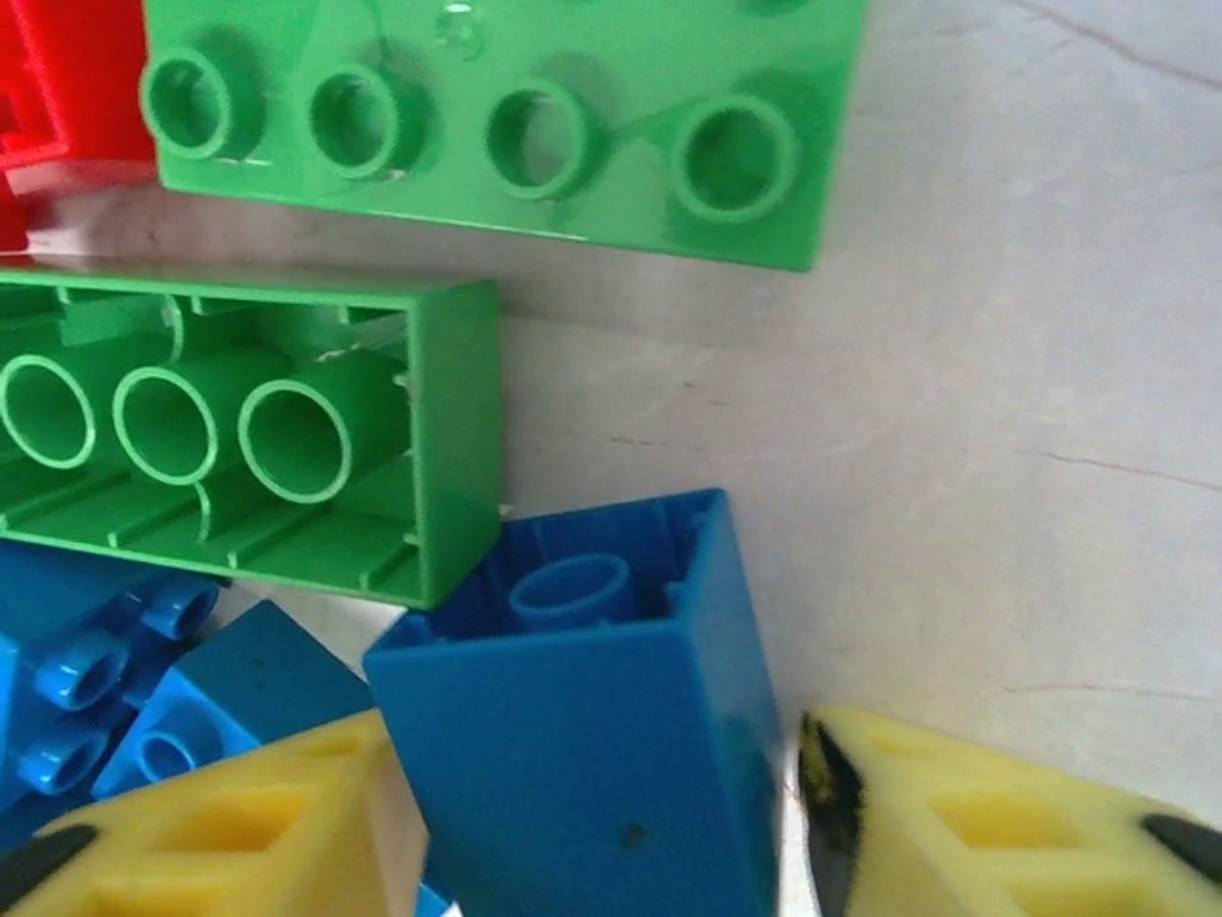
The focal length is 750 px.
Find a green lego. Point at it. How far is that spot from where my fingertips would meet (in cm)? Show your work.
Where the fingertips would meet: pixel (614, 744), depth ≈ 9.3 cm
Green lego: pixel (652, 125), depth ≈ 5.9 cm
Ahead = object depth - fingertip depth = 5.9 - 9.3 = -3.4 cm
Right of the fingertips ≈ 0.2 cm
Down from the fingertips ≈ -6.2 cm
Distance = √(ahead² + right² + down²) = √((-3.4)² + 0.2² + (-6.2)²) = 7.1 cm
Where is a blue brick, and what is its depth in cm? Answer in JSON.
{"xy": [579, 707], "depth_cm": 6.8}
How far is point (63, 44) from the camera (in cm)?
6.9
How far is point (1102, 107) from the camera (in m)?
0.068
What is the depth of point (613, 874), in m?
0.075
